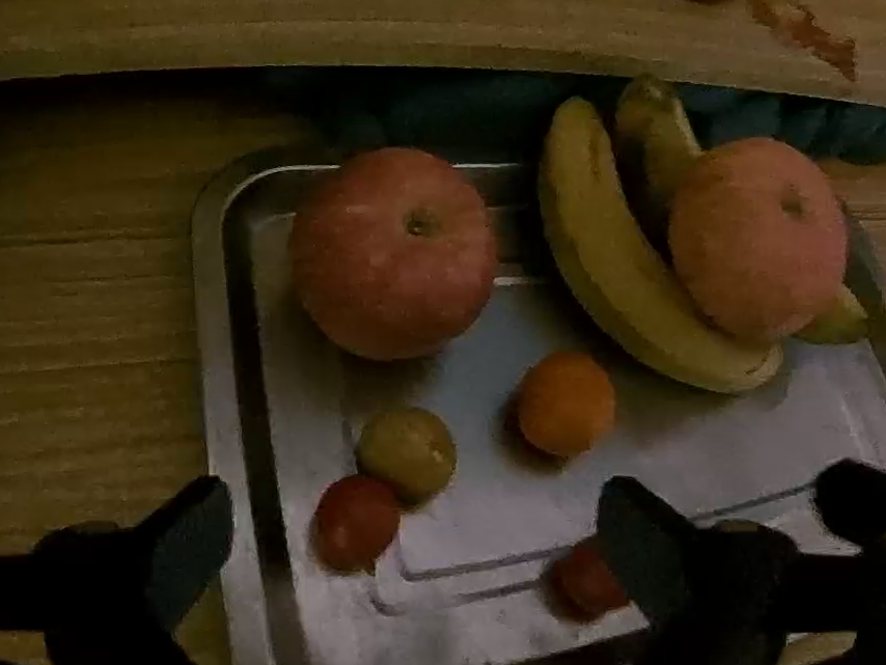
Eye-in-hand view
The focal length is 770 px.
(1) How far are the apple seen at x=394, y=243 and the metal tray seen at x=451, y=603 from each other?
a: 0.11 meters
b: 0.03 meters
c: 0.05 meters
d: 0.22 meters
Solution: a: 0.11 meters
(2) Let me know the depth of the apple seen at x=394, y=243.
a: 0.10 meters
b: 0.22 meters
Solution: b: 0.22 meters
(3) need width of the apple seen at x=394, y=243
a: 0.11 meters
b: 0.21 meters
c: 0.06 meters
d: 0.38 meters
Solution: c: 0.06 meters
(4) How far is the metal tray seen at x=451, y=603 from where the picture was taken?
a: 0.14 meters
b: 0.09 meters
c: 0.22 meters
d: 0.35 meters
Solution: c: 0.22 meters
